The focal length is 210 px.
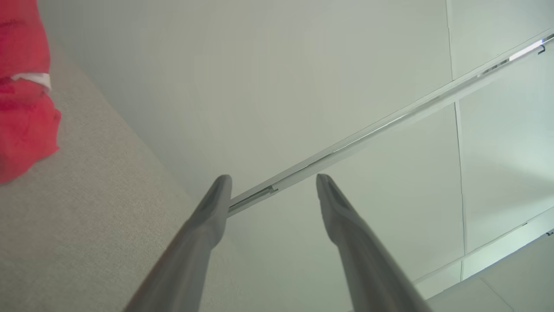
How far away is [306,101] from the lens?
66.6 centimetres

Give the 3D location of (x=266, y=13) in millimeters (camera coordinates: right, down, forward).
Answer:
(-30, -392, 541)

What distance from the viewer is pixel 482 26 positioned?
2.085 ft

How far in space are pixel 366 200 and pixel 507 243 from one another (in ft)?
3.33

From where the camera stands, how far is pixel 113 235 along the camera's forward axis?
0.22 meters

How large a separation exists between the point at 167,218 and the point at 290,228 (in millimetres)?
629

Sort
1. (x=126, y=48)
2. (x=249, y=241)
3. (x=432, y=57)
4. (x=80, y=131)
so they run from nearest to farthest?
(x=80, y=131)
(x=126, y=48)
(x=432, y=57)
(x=249, y=241)

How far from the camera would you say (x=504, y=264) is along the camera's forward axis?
1.03m

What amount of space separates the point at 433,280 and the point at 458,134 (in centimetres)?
86.2

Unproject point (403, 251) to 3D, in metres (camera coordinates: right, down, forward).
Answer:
(0.617, 0.430, 1.026)

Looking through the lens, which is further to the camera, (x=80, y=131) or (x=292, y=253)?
(x=292, y=253)

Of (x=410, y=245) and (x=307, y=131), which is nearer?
(x=307, y=131)

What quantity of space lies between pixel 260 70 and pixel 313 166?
375 mm

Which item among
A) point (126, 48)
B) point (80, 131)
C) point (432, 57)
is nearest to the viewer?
point (80, 131)

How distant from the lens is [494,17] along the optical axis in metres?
0.63

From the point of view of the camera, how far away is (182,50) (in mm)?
543

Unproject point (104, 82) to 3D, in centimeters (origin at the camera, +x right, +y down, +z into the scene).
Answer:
(-45.4, -21.5, 53.5)

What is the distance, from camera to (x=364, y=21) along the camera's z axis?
23.20 inches

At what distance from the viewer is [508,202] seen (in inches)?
39.77

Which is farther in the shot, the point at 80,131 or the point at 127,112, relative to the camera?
the point at 127,112

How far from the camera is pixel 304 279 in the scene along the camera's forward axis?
3.337 ft

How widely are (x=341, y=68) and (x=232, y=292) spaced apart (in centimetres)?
64.7

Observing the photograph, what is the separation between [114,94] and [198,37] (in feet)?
0.89
